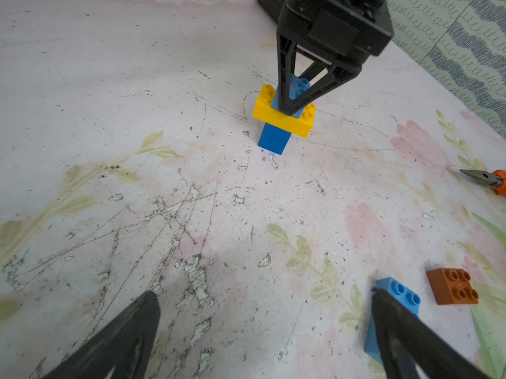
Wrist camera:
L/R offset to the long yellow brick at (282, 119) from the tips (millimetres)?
18 mm right
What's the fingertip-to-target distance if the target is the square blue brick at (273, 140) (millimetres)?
188 mm
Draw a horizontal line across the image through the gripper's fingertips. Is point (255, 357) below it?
yes
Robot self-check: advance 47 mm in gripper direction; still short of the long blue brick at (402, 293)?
yes
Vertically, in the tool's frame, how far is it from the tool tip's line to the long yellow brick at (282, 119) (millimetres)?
37 mm up
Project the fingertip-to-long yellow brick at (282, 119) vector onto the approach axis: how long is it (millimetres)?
169 mm
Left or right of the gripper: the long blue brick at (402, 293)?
right
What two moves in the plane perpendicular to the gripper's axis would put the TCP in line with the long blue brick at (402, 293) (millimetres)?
126 mm right, then 90 mm down
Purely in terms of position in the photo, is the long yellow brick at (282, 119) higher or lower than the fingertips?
higher
